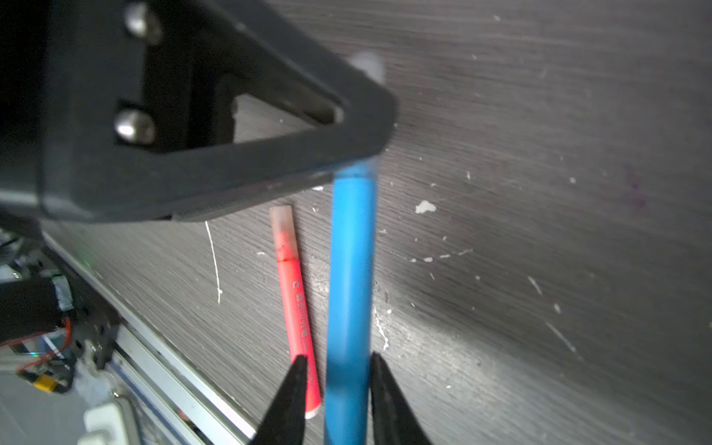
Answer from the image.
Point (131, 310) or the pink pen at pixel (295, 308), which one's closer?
the pink pen at pixel (295, 308)
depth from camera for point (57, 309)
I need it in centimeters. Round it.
about 27 centimeters
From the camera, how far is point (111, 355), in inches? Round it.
about 10 inches
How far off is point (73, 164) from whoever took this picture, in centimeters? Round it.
about 5 centimeters
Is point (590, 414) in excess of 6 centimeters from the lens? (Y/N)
Y
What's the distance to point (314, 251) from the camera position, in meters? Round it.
about 0.17 meters
